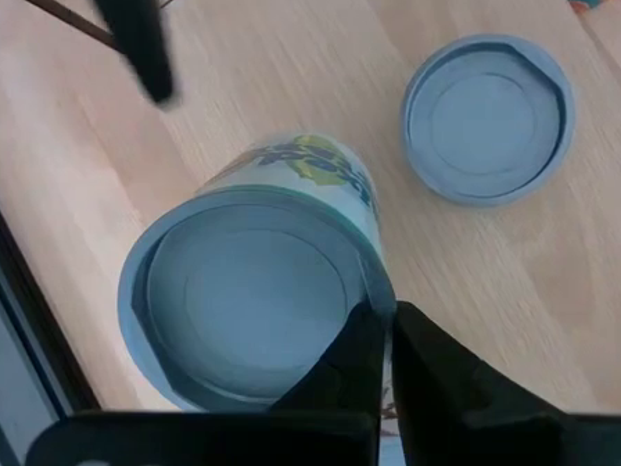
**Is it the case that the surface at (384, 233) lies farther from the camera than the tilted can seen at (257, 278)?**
yes

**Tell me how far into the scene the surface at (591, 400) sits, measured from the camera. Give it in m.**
The camera is 0.185 m from the surface at (591, 400).

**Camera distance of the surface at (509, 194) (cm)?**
Approximately 16.8 cm.

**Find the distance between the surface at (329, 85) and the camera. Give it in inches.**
Depth: 8.7 in.

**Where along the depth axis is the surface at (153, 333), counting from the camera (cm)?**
It's about 12.1 cm away.

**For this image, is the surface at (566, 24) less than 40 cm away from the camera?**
yes

